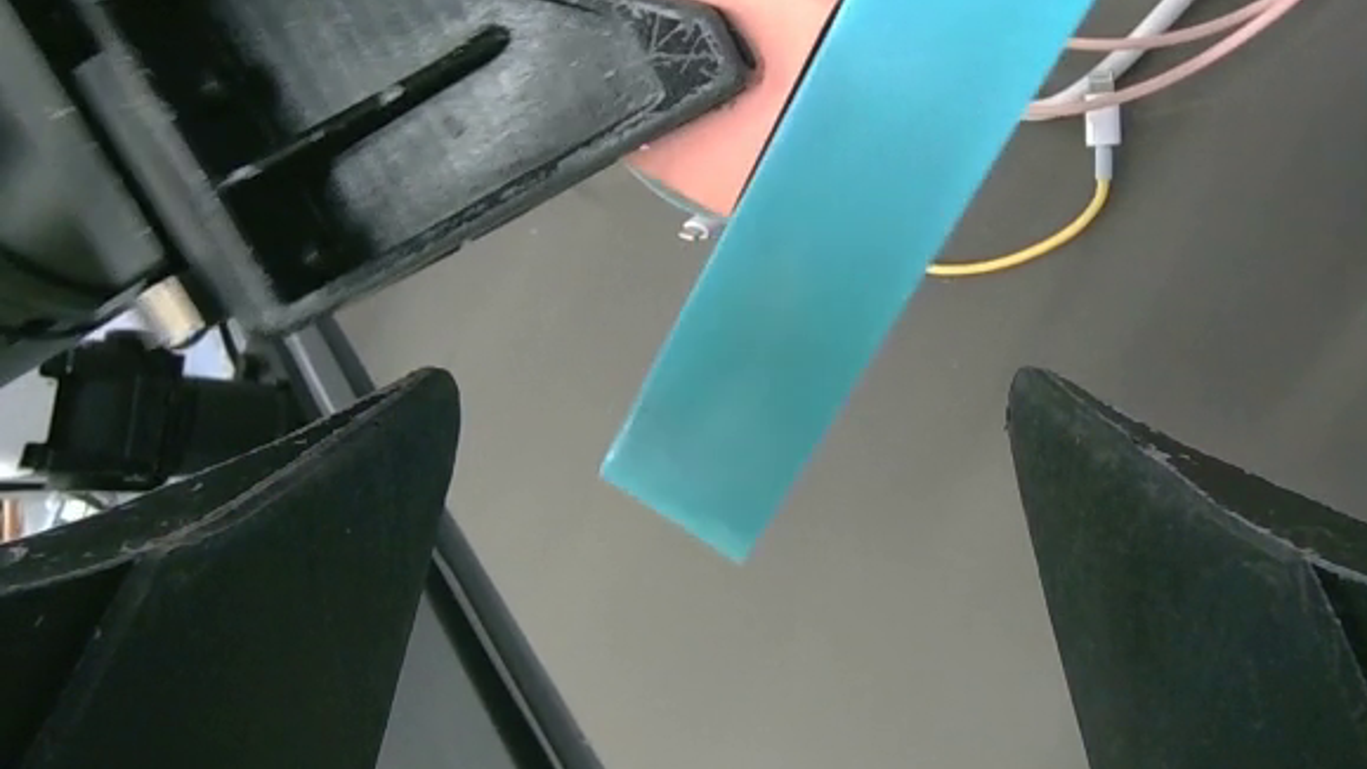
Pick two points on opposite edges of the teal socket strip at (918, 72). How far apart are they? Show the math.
True size ≈ 3.0 cm
Edge pixels: (833, 19), (1012, 130)
Size in pixels = √((1012 - 833)² + (130 - 19)²) = 211 px
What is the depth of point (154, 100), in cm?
13.3
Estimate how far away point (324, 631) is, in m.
0.102
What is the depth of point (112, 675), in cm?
6.8
